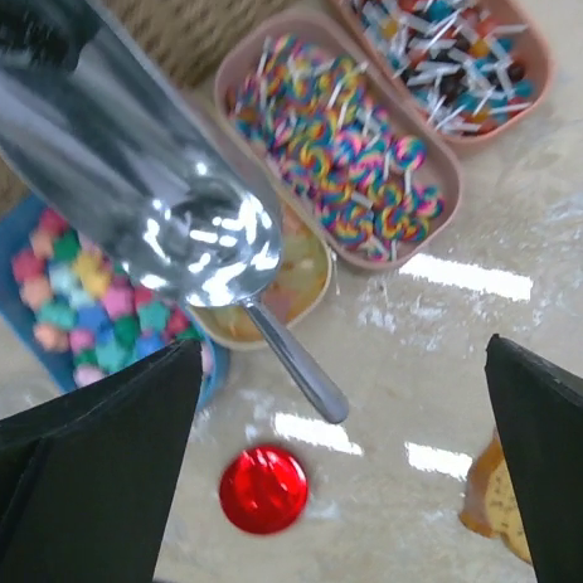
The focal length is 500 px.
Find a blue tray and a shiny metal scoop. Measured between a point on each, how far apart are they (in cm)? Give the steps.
Blue tray: at (6, 237), depth ≈ 35.2 cm
Shiny metal scoop: at (102, 139), depth ≈ 15.2 cm
Gap across the image ≈ 16.9 cm
Depth gap = 35.2 - 15.2 = 20.0 cm
Straight-line distance = √(gap across the image² + depth gap²) = √(16.9² + 20.0²) = 26.2 cm
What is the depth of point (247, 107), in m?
0.359
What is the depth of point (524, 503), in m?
0.107
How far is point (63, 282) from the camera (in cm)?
36.1
